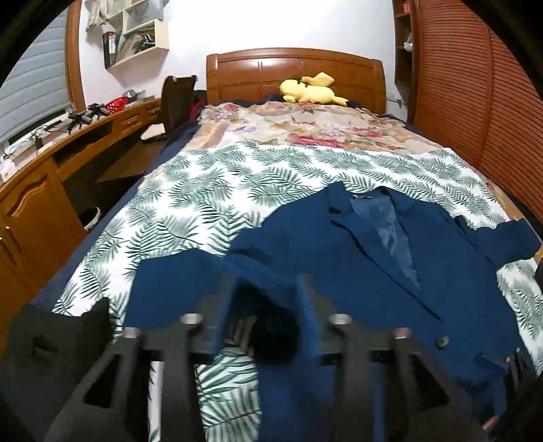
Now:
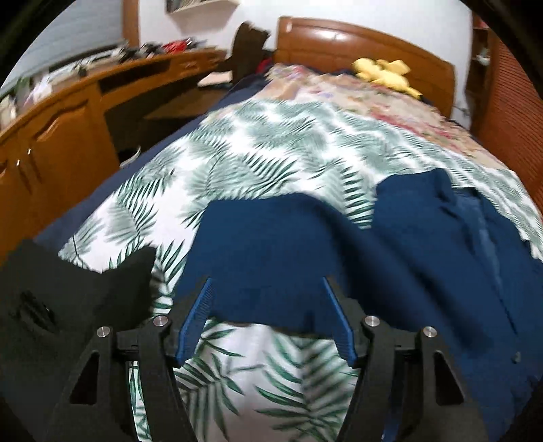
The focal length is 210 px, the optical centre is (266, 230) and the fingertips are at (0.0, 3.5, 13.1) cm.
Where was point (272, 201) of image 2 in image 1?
[178, 255]
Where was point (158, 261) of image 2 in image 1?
[113, 306]
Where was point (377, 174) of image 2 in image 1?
[271, 208]
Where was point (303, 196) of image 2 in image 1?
[197, 249]
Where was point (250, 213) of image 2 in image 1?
[164, 267]
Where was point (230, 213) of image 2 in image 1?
[153, 268]
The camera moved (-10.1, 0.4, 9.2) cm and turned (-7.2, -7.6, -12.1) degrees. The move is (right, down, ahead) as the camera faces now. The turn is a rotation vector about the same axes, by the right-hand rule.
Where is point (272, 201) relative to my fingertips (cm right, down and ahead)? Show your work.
In image 1: (178, 255)
Lens distortion: too large to triangulate
Estimated depth ≈ 20.9 cm
Right of the camera = (x - centre x) · depth / focal length = (272 - 266) · 20.9 / 210 = 0.6 cm
Down from the camera = (y - centre y) · depth / focal length = (201 - 230) · 20.9 / 210 = -2.9 cm
From the fingertips = (right, down, depth) - fingertips = (0.6, -2.9, 20.9) - (0.0, 3.5, 13.1) = (0.6, -6.4, 7.8) cm
Between the fingers? no
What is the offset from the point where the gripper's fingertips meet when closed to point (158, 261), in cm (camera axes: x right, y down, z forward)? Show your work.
In image 1: (113, 306)
Lens distortion: too large to triangulate
Estimated depth ≈ 17.2 cm
Right of the camera ≈ -9.9 cm
Down from the camera ≈ 2.8 cm
From the fingertips = (right, down, depth) - fingertips = (-9.9, 2.8, 17.2) - (0.0, 3.5, 13.1) = (-9.9, -0.7, 4.1) cm
Between the fingers? no
